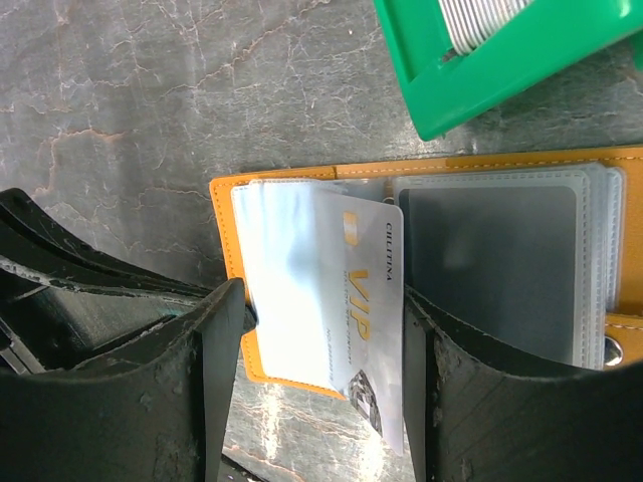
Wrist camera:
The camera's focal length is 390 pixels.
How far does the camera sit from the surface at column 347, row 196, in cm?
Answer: The camera is 13.0 cm from the surface at column 347, row 196.
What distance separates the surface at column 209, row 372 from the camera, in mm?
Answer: Its depth is about 103 mm.
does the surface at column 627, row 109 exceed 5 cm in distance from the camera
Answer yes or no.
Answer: yes
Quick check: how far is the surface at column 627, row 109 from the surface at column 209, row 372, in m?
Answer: About 0.134 m apart.
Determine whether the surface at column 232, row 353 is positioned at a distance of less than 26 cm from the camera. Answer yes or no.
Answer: yes
